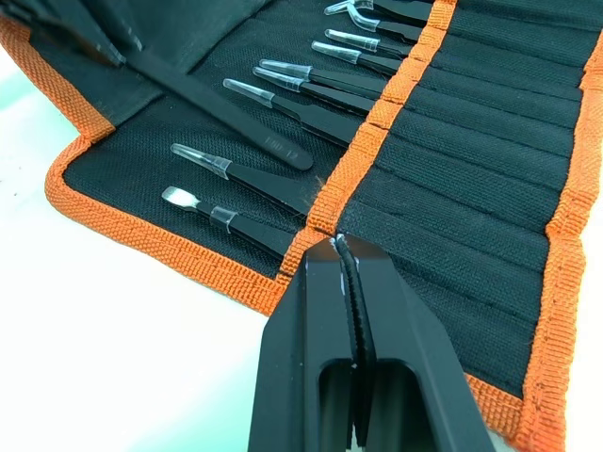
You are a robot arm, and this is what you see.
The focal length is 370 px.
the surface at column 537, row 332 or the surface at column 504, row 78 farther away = surface at column 504, row 78
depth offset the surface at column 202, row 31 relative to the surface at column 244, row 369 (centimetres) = 6.7
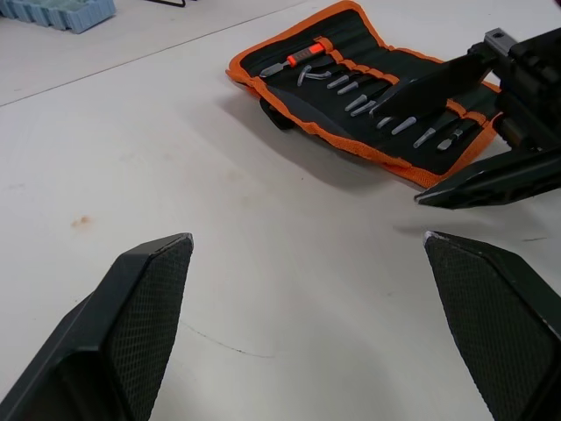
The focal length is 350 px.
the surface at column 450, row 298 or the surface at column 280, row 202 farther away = surface at column 280, row 202
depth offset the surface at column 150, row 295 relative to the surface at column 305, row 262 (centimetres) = -11.0
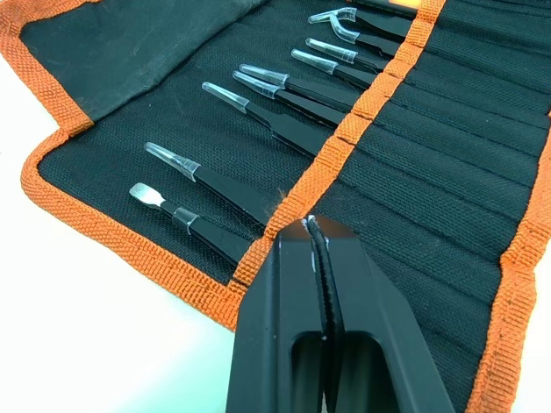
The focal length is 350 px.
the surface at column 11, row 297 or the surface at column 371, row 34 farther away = surface at column 371, row 34
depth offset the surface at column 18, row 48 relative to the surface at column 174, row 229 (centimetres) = 4.0
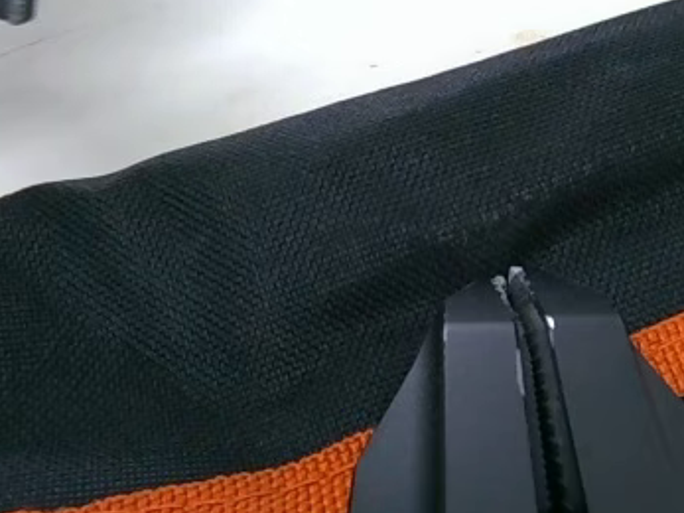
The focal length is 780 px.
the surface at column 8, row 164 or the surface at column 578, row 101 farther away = surface at column 8, row 164
